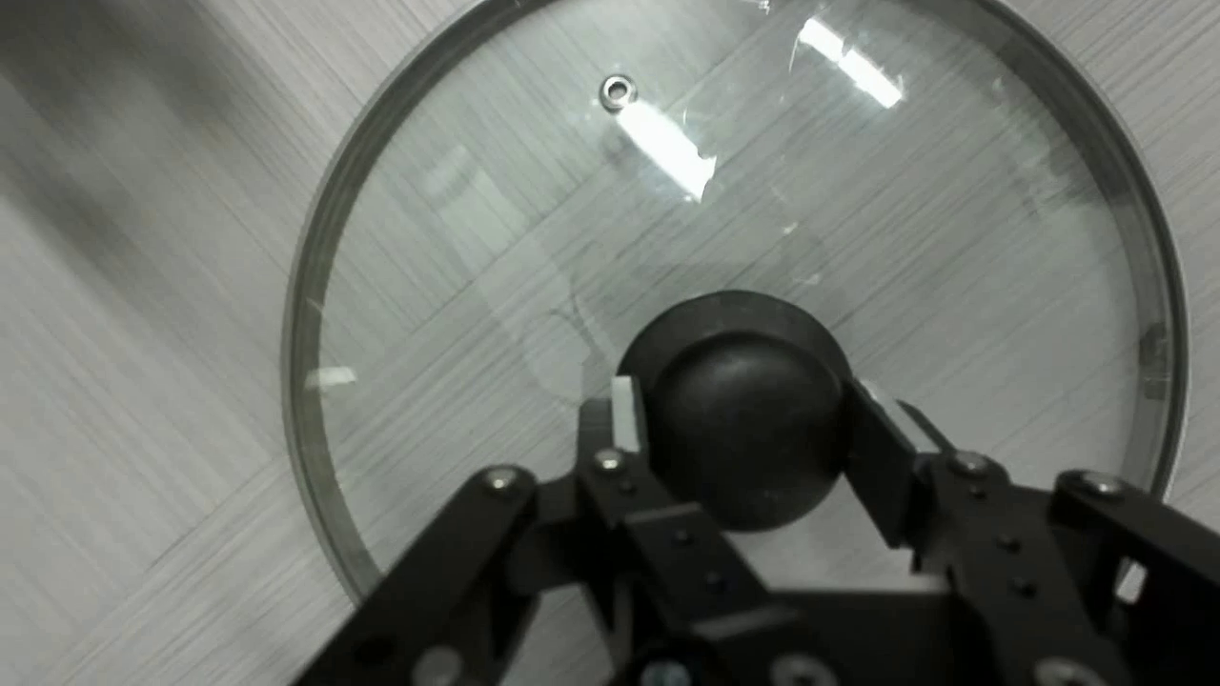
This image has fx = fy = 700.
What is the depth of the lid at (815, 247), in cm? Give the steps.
Physical size: about 24.4 cm
Edge pixels: (287, 315), (1158, 204)
Size in the image = sqrt((1158 - 287)^2 + (315 - 204)^2) = 878 px
Distance = focal length * physical size / size in the image = 700 * 24.4 / 878 = 19.5 cm
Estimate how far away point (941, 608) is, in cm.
9.4
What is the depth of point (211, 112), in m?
0.20
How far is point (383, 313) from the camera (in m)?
0.21
